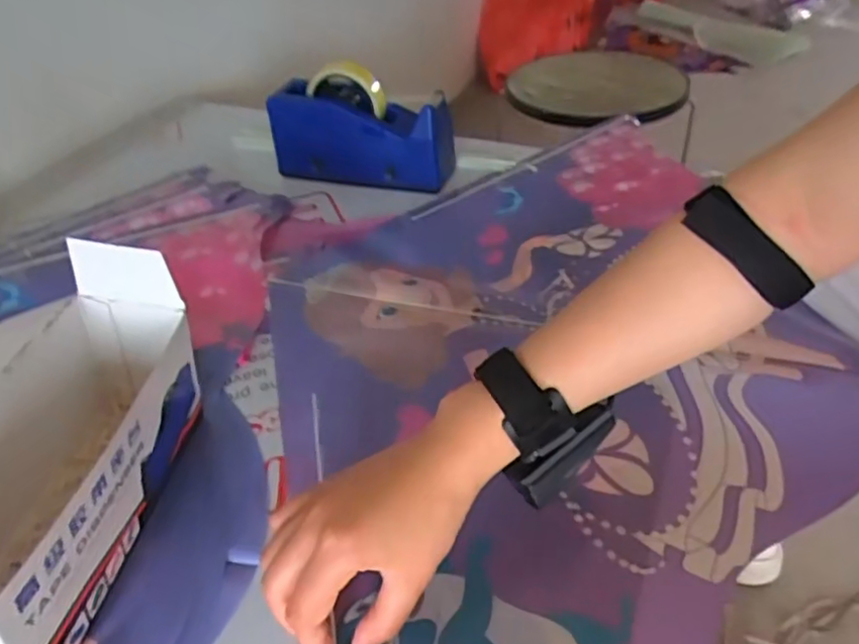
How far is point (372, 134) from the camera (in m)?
0.710
